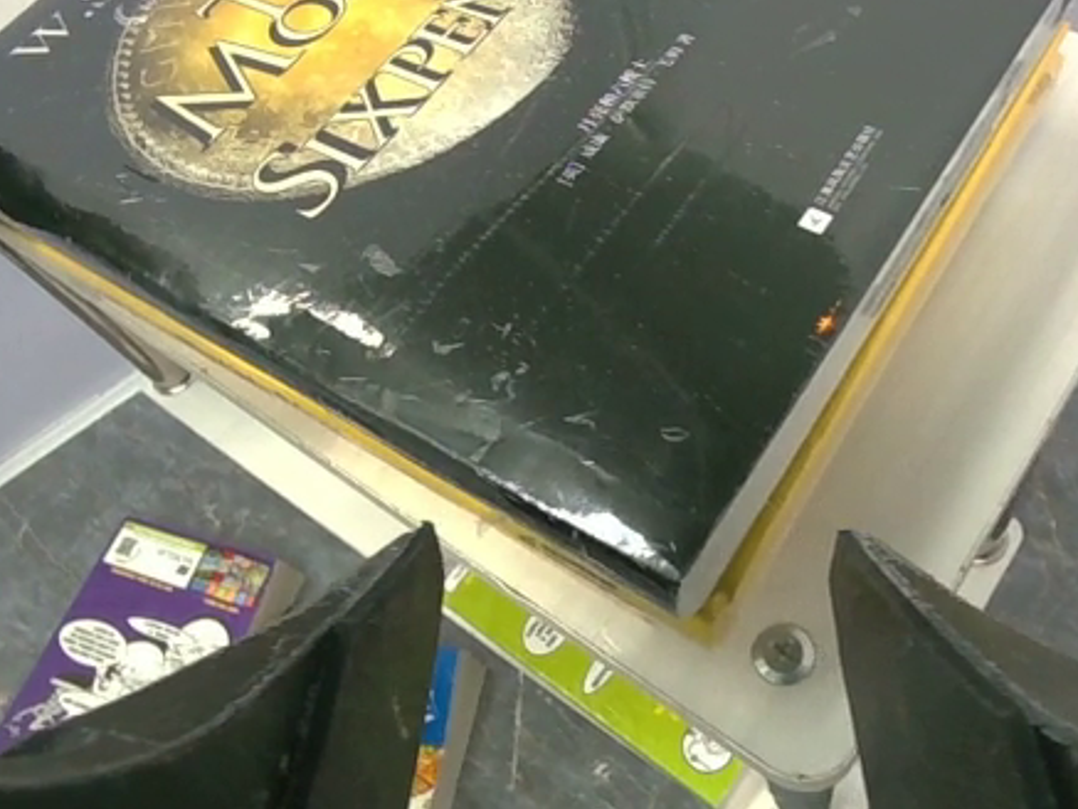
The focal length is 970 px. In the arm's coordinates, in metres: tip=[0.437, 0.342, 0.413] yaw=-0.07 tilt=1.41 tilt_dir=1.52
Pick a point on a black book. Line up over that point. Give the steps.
Black book: at (536, 141)
Where the gripper would land: (636, 555)
Gap right in the picture ≈ -0.017 m
Gap up in the picture ≈ 0.079 m
Picture right, in the arm's axes = (cos(yaw), sin(yaw)) = (cos(-0.07), sin(-0.07)) = (0.998, -0.070)
Picture up, in the arm's axes = (-sin(yaw), cos(yaw)) = (0.070, 0.998)
Move = gap right * picture right + gap up * picture up = -0.017 * (0.998, -0.070) + 0.079 * (0.070, 0.998) = (-0.011, 0.080) m
New position = tip + move = (0.437, 0.342) + (-0.011, 0.080) = (0.426, 0.422) m
Distance to move = sqrt((-0.011)^2 + 0.080^2) = 0.081 m
Lined up to begin with (within 0.02 m)? 0.081 >= 0.02, so no
